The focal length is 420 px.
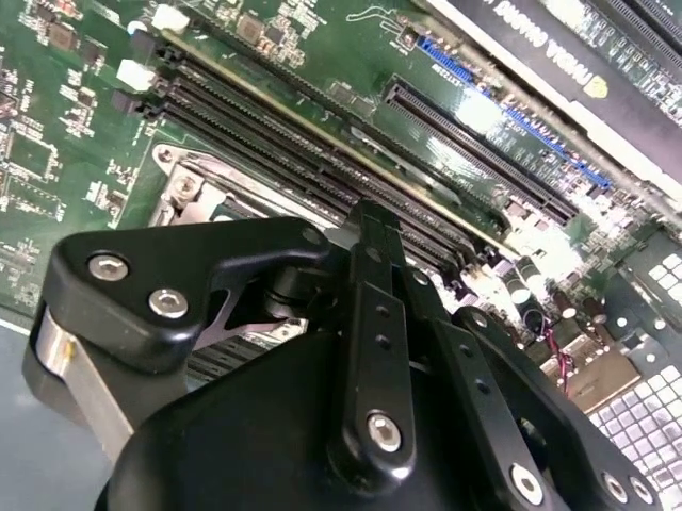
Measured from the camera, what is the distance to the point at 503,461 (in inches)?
2.57

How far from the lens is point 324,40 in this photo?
14.1 cm

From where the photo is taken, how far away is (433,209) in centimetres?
17.2

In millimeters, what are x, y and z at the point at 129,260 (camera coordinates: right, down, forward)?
(-38, 1, 76)

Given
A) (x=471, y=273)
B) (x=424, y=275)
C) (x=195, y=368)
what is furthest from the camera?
(x=195, y=368)

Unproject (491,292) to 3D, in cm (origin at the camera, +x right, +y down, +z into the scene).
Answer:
(7.2, 1.8, 19.9)

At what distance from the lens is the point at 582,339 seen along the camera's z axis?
7.55 inches

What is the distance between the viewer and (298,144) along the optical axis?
0.517 feet

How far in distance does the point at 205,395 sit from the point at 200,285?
2.2 cm

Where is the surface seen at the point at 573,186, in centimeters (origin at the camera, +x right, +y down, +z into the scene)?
(9.4, -2.7, 16.8)

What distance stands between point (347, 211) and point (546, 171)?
0.080m

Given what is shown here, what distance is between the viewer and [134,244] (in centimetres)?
8.0

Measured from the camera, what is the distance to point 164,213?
0.557 ft

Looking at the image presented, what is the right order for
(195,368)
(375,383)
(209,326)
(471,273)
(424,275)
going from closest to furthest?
(375,383) → (209,326) → (424,275) → (471,273) → (195,368)

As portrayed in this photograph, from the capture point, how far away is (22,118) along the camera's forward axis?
15.7 cm

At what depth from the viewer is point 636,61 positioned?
141mm

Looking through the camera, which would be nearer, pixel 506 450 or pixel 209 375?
pixel 506 450

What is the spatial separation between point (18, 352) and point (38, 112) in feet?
0.378

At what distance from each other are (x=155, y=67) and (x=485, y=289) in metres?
0.145

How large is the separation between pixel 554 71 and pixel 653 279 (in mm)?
133

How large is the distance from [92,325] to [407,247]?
13.3 cm

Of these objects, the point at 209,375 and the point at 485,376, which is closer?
the point at 485,376
